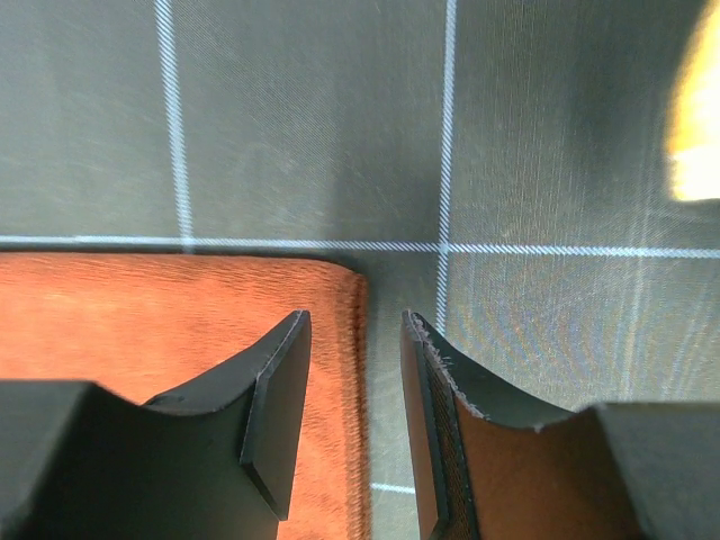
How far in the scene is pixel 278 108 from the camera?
162 millimetres

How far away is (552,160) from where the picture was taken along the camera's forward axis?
148 mm

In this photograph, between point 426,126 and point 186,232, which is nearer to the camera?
point 426,126

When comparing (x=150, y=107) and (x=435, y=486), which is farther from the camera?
(x=150, y=107)

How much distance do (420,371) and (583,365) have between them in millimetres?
88

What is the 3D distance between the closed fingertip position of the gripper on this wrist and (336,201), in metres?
0.047

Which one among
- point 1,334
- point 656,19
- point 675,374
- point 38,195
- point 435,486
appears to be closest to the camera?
point 435,486

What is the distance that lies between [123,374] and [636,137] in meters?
0.231

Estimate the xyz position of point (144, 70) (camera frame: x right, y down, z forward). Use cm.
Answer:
(-8.3, -7.6, 16.8)

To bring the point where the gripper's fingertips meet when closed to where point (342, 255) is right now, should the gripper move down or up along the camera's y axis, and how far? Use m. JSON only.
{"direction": "up", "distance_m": 0.023}

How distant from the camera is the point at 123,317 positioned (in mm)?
198

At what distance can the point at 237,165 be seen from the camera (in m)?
0.170

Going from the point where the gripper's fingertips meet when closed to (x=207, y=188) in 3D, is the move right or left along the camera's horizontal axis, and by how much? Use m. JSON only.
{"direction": "left", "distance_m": 0.058}

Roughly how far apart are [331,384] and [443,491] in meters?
0.111

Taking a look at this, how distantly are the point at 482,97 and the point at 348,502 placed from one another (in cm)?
17.8

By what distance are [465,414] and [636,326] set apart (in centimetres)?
12.3

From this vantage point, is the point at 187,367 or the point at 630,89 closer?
the point at 630,89

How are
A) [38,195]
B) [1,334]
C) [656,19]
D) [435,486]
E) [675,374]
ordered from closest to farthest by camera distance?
[435,486] < [656,19] < [675,374] < [38,195] < [1,334]

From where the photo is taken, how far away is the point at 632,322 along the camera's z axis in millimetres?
156

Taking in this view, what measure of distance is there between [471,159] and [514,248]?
0.115 ft

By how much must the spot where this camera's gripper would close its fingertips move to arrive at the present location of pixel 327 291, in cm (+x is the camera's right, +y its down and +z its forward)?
(-1.1, -0.9, 2.5)

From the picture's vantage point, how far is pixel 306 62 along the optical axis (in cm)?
15.6

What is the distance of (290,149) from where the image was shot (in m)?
0.164

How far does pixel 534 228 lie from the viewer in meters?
0.155

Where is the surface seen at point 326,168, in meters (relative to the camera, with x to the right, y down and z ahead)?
(-0.013, -0.038, 0.164)

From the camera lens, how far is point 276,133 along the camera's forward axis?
164mm

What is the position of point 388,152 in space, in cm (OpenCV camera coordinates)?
(1.0, -4.2, 15.8)
